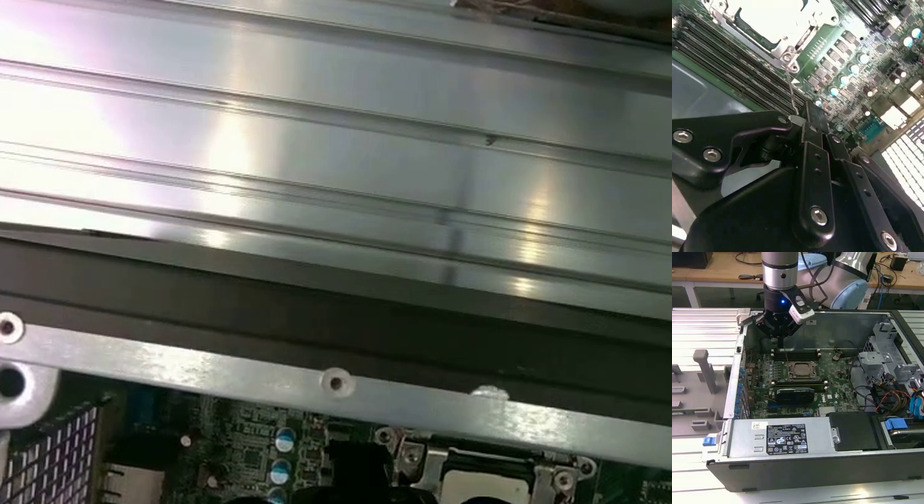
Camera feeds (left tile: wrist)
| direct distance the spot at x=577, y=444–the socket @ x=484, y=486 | 0.165m. |
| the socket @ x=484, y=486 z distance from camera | 0.216m. |
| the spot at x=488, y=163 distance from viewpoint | 0.251m. |
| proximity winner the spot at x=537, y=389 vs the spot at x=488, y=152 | The spot at x=537, y=389. |
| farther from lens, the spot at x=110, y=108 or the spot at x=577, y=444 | The spot at x=110, y=108. |
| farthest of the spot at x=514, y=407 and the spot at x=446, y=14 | The spot at x=446, y=14. |
